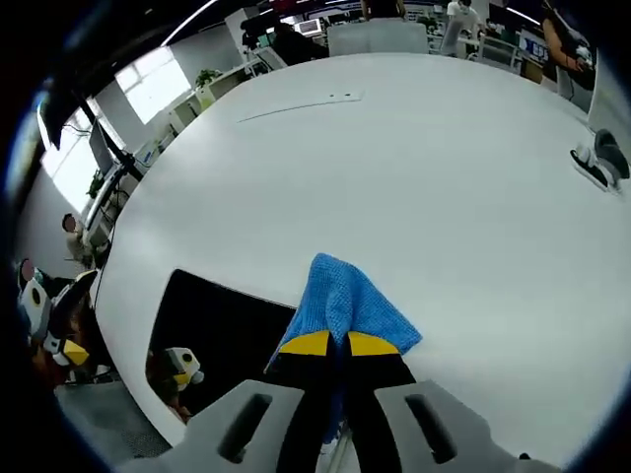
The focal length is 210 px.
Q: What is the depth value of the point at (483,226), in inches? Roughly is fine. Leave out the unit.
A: 6
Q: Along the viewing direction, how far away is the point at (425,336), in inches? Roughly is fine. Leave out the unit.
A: 5
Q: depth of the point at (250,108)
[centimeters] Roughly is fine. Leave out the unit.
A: 43
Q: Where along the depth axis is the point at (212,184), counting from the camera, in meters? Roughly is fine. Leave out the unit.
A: 0.28
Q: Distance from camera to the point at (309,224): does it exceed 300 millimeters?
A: No
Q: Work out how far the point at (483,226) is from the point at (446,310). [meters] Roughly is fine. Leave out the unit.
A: 0.08
